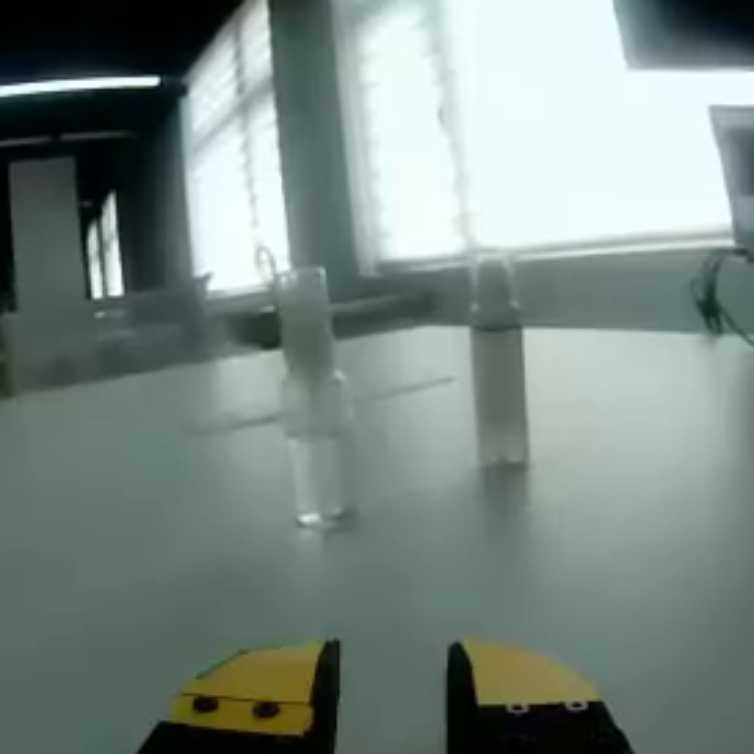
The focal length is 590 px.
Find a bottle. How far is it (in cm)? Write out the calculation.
Pixel: (498, 346)
Opposite edges: (491, 257), (504, 464)
Size in the image = √((504 - 491)² + (464 - 257)²) = 207 px
Actual size ≈ 11.8 cm
Depth = focal length · actual size / size in the image = 590 · 11.8 / 207 = 33.6 cm
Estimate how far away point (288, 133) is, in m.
2.88
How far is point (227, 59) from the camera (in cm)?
345.3
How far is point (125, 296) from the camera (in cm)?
117.6
